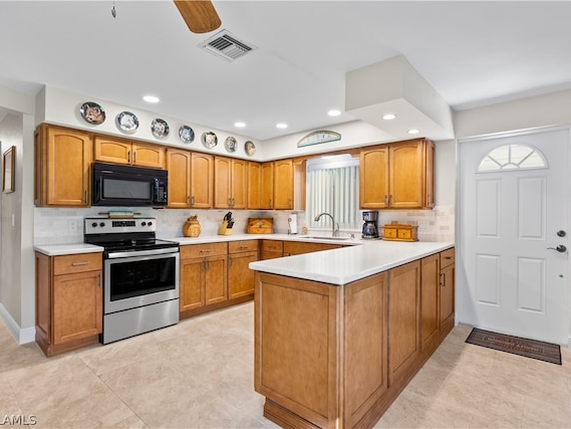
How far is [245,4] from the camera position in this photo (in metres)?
1.78

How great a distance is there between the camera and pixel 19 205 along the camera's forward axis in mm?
3183

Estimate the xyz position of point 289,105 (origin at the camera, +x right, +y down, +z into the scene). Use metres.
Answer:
(0.05, -1.20, 3.52)

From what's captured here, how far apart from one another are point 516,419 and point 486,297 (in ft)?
5.87

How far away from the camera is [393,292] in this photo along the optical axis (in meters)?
2.10

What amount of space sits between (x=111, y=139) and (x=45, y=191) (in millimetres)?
839

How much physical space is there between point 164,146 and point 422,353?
11.7ft

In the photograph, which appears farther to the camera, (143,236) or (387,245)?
(143,236)

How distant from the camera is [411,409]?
6.67 feet

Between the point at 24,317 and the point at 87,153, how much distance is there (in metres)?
1.74

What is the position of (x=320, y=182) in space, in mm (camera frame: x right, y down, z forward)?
(546, -499, 4932)

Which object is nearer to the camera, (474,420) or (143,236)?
(474,420)

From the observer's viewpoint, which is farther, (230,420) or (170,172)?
(170,172)

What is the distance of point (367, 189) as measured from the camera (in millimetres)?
4014

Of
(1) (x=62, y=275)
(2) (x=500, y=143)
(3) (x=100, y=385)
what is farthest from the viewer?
(2) (x=500, y=143)

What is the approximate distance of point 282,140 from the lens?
195 inches

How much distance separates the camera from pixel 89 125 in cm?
323

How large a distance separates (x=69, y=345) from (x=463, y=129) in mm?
4521

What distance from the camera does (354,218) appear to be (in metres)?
4.55

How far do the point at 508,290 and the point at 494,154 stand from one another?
1460 mm

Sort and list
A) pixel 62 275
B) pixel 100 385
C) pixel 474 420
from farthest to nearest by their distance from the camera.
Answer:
pixel 62 275
pixel 100 385
pixel 474 420

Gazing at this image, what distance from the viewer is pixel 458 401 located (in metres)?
2.12

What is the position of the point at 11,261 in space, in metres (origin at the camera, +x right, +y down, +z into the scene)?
(-2.99, 0.51, 3.49)
